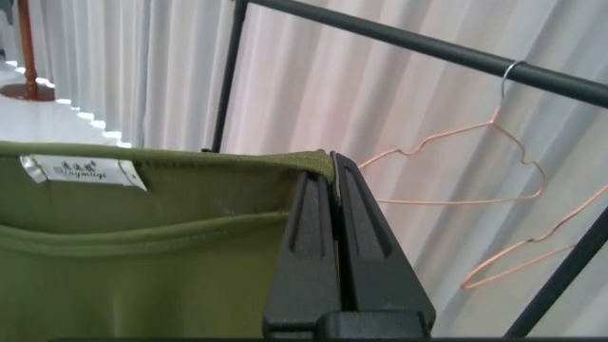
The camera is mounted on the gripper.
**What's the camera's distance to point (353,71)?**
47.0 in.

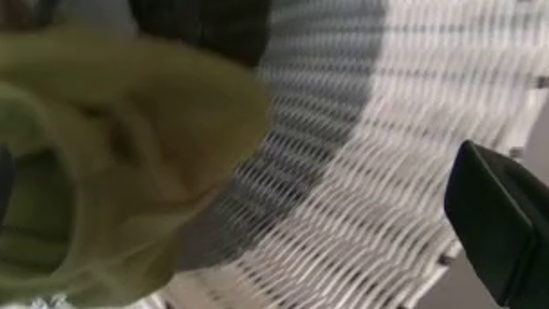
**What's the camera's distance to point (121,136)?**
7.1 in.

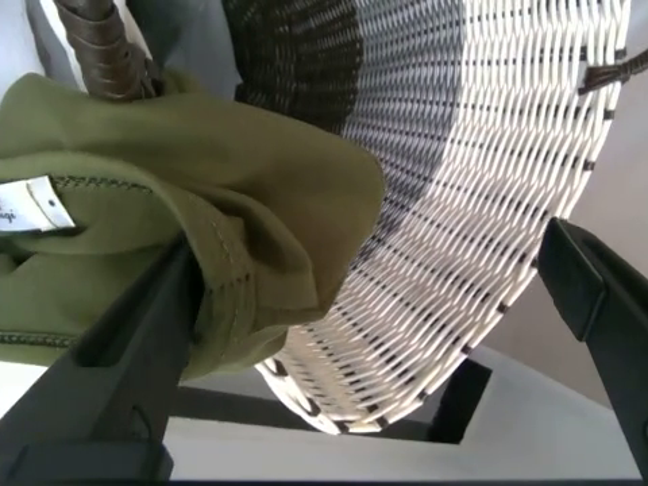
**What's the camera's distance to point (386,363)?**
12.7 in.

